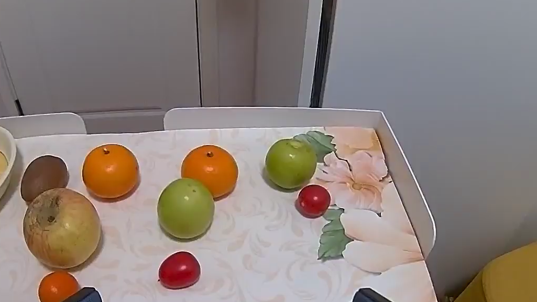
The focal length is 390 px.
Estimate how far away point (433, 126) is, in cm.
57.5
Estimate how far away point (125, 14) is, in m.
1.20
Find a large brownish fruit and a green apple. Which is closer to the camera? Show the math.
Large brownish fruit: pixel (63, 230), depth ≈ 31.6 cm
Green apple: pixel (185, 204), depth ≈ 35.1 cm
Depths: 31.6 < 35.1
Answer: large brownish fruit
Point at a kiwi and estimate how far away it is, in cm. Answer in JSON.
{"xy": [45, 173], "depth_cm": 40.1}
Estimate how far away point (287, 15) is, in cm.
59.1
